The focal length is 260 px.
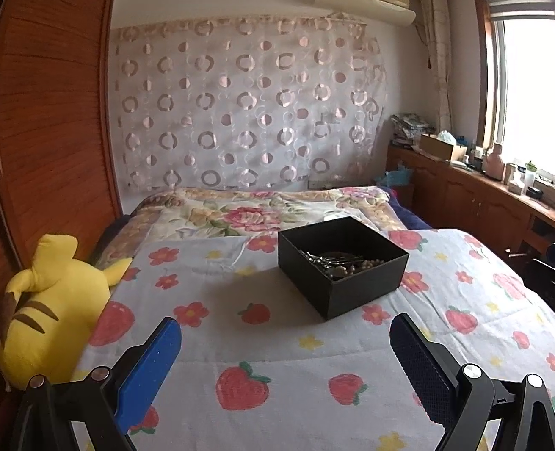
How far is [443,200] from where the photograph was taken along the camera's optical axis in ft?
5.05

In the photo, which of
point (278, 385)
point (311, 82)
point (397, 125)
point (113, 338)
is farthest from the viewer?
point (397, 125)

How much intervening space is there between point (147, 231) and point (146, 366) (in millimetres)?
1003

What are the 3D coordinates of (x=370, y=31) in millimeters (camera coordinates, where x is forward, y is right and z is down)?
(1686, 770, -1692)

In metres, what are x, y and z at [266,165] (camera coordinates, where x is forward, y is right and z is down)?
(2.109, -0.092, -0.495)

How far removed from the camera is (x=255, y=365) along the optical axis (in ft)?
0.73

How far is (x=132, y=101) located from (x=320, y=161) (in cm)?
165.8

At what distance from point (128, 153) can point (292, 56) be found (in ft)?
5.01

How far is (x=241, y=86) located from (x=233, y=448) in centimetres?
209.5

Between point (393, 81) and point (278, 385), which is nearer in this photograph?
point (278, 385)

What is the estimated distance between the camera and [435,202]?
1.62 meters

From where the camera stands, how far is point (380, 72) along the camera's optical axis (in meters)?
1.85

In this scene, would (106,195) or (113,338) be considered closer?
(113,338)

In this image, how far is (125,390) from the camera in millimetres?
56

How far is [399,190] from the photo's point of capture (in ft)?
5.99

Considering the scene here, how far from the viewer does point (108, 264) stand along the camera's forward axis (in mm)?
731

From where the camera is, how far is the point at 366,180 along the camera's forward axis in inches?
88.09
